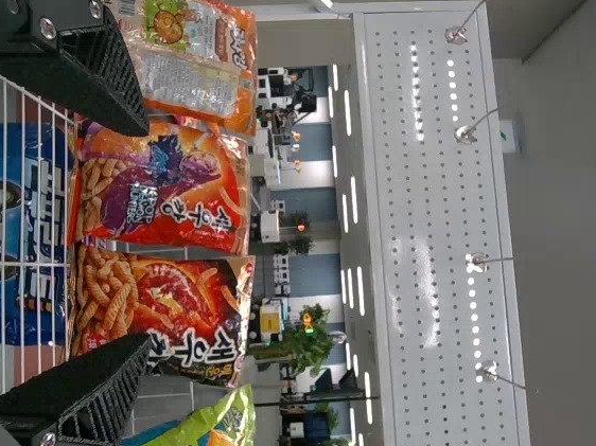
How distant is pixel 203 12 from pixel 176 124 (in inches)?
5.41

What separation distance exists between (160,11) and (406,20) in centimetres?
33.3

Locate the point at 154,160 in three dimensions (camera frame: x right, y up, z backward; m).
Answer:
(-0.165, 0.072, -0.490)

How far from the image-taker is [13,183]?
0.489 meters

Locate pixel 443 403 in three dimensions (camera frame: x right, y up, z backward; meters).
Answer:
(0.188, -0.233, -0.524)

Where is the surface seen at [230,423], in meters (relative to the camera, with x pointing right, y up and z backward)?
(-0.083, -0.247, -0.509)

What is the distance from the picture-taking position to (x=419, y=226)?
56.0 cm

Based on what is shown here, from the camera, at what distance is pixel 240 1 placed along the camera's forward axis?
6.736 ft

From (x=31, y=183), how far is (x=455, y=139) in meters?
0.542

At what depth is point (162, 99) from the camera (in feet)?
1.631

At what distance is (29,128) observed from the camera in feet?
1.664

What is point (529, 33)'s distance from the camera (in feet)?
7.275

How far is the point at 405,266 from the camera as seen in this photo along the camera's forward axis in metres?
0.553

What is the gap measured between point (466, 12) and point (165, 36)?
0.417 meters

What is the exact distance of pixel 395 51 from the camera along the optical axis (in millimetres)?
586

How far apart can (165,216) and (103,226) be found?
0.067m

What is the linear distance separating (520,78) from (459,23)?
231.3 cm

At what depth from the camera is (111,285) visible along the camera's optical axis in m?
0.451
